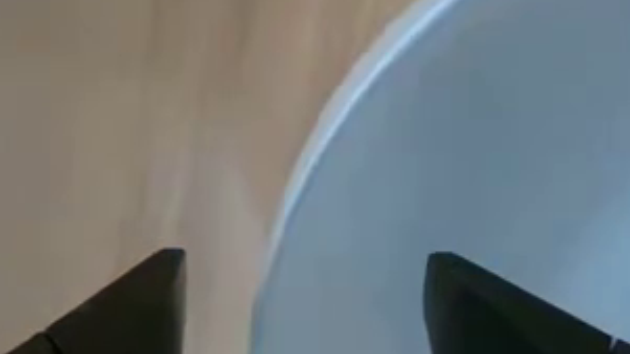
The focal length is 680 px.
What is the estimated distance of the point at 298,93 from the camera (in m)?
0.155

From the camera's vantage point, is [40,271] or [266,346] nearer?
[266,346]

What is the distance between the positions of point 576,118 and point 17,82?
0.397 feet

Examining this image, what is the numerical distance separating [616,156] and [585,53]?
1.28 inches

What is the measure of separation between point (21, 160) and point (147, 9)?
0.047 meters

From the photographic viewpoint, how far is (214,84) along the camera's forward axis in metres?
0.152

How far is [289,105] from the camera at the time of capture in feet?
0.512

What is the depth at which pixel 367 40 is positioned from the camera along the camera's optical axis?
15.3 cm

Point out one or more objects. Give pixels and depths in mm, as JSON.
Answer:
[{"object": "white bowl", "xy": [302, 288], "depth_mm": 122}]

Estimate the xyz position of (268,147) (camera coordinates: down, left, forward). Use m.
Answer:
(-0.007, 0.011, 0.159)

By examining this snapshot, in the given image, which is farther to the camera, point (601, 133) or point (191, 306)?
point (191, 306)

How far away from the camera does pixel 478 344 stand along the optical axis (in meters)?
0.089

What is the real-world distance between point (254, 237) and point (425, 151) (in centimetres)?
5.6

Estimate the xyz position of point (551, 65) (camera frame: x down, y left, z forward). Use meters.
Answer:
(-0.021, -0.044, 0.131)

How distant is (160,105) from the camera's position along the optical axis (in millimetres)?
153

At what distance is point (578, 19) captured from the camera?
126 millimetres

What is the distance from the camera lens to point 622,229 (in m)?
0.165

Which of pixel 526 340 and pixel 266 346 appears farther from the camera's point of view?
pixel 266 346
